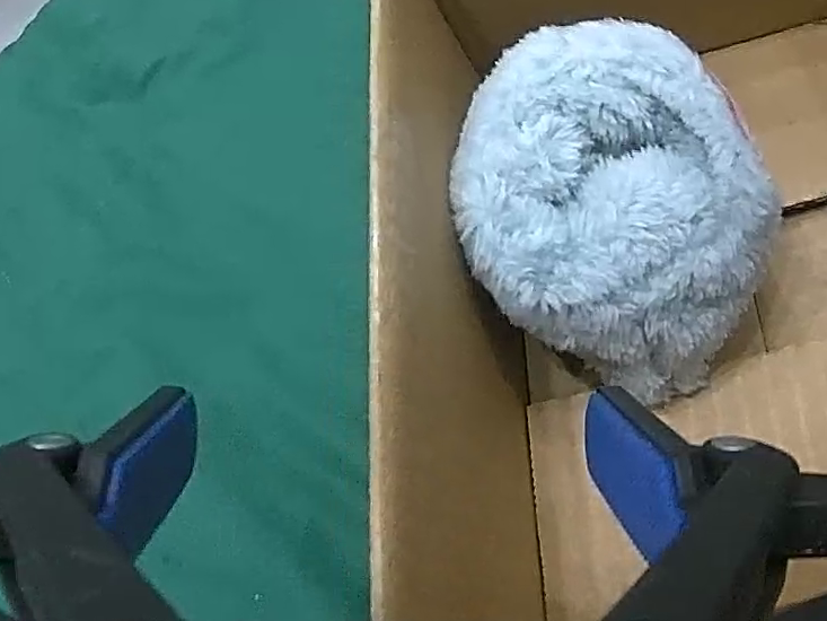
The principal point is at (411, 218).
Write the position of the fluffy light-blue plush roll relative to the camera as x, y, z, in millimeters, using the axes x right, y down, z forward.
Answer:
[51, 1, 187]
